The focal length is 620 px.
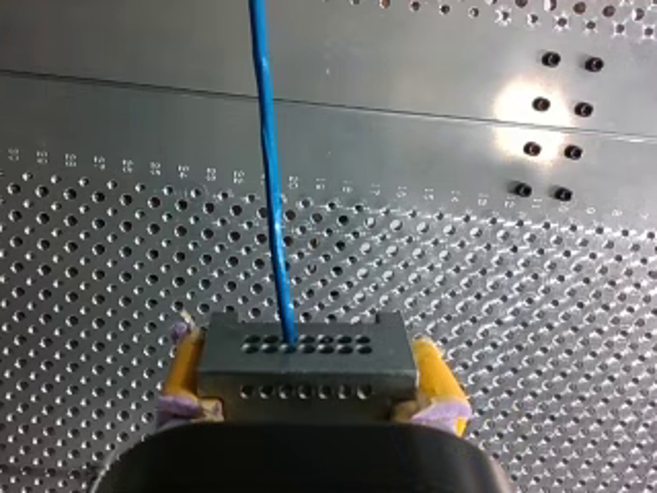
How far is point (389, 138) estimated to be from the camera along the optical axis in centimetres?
44.3

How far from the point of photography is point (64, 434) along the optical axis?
497mm

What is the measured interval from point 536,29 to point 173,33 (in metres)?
0.244

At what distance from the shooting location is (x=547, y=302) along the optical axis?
0.486 m

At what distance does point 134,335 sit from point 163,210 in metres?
0.106

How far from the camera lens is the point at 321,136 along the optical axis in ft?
1.445

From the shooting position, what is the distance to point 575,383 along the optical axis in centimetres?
50.8

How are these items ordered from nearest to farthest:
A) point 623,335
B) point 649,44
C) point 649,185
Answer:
point 649,44
point 649,185
point 623,335

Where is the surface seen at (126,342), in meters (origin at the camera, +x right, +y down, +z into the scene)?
(-0.159, 0.075, 0.477)

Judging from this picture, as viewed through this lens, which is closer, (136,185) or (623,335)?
(136,185)

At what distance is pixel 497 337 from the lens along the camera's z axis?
19.39 inches

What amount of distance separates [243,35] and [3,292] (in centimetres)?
26.2

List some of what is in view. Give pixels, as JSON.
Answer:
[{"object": "dark grey connector block", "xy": [304, 356]}, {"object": "blue cable", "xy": [267, 155]}]

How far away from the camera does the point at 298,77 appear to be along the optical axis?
1.405ft

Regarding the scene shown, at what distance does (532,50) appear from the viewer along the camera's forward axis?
43.2cm

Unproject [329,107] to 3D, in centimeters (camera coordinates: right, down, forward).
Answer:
(0.1, -9.7, 43.5)

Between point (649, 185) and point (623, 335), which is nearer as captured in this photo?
point (649, 185)

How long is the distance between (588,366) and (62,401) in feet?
1.392
